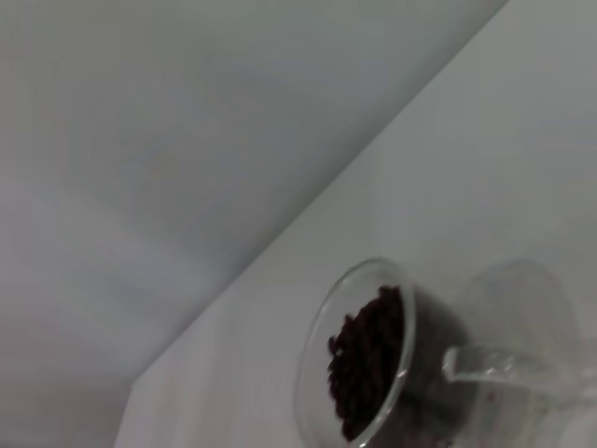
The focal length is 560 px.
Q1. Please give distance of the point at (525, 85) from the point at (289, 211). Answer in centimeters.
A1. 32.7 centimeters

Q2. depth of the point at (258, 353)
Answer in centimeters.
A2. 57.1 centimeters

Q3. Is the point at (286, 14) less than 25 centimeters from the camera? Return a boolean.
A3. false

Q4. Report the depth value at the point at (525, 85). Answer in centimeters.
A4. 36.0 centimeters

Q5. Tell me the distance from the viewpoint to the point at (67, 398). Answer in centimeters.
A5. 98.0 centimeters

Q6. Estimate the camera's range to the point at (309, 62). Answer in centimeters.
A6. 49.6 centimeters

